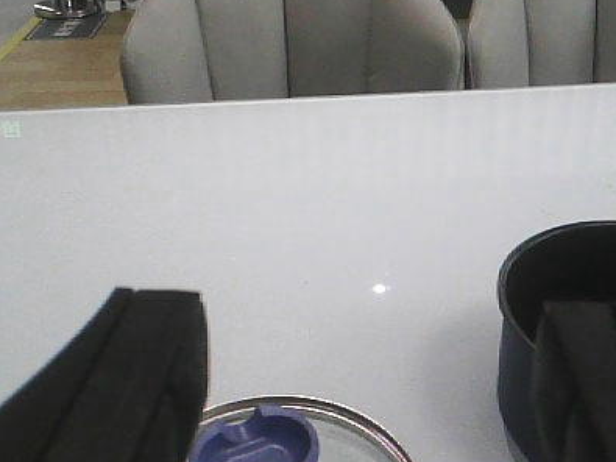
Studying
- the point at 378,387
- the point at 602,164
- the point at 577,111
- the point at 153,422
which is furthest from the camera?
the point at 577,111

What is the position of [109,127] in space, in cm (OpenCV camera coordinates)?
(-21.5, -11.4, 85.1)

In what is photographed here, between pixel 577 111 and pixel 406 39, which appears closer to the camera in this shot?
pixel 577 111

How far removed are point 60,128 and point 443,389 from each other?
1.801 feet

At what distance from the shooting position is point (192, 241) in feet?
2.132

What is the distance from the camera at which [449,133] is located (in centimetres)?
81.4

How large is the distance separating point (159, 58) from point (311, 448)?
784mm

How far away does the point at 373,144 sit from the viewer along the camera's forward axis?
0.798 m

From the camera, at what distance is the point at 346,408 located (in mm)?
459

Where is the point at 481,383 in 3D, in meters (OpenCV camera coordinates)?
(0.109, 0.096, 0.485)

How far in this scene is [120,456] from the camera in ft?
0.267

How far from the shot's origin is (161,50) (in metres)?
1.055

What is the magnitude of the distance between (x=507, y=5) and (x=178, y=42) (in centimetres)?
48.9

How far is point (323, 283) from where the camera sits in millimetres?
588

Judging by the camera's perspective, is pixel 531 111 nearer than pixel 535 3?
Yes

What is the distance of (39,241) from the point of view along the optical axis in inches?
26.05

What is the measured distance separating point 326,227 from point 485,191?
0.160 m

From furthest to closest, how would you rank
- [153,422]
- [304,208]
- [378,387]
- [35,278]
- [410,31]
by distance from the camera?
1. [410,31]
2. [304,208]
3. [35,278]
4. [378,387]
5. [153,422]

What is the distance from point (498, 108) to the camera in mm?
867

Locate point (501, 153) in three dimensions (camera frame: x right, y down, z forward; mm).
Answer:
(199, -79, 770)

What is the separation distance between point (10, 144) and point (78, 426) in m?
0.794

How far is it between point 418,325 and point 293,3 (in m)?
0.744

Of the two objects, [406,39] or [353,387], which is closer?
[353,387]
